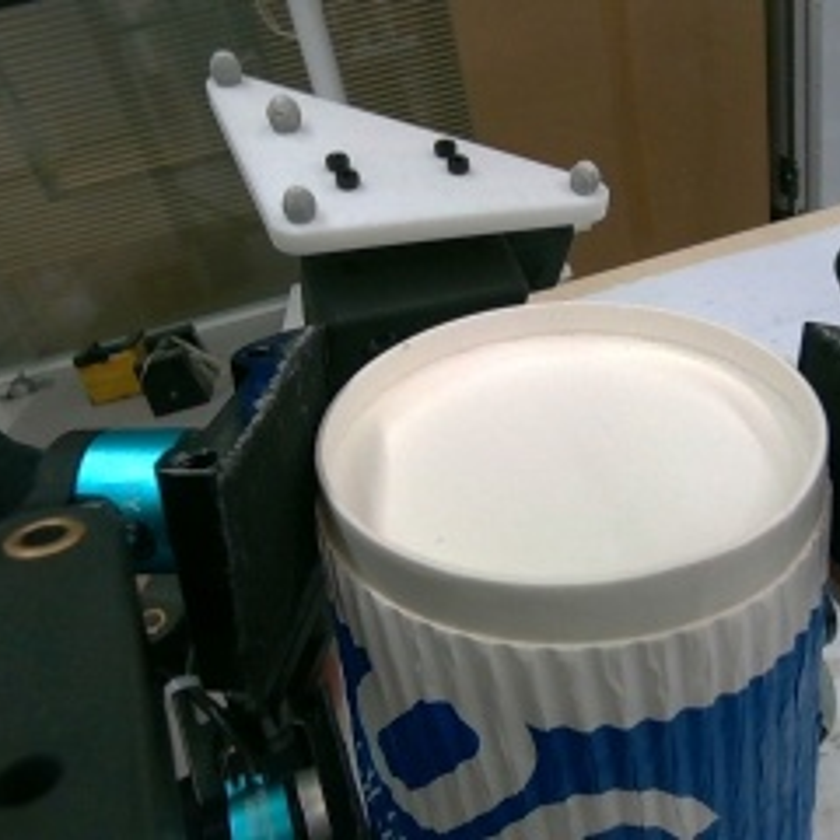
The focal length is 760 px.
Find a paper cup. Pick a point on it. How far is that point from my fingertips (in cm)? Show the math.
Where the fingertips would meet: at (564, 463), depth ≈ 11.2 cm
Paper cup: at (572, 512), depth ≈ 8.4 cm
Ahead = object depth − fingertip depth = 8.4 − 11.2 = -2.8 cm
Right of the fingertips ≈ -0.1 cm
Down from the fingertips ≈ 0.4 cm
Straight-line distance = √(ahead² + right² + down²) = √((-2.8)² + (-0.1)² + 0.4²) = 2.8 cm
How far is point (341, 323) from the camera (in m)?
0.153
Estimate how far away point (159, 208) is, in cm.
223.2
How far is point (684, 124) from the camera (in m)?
1.836
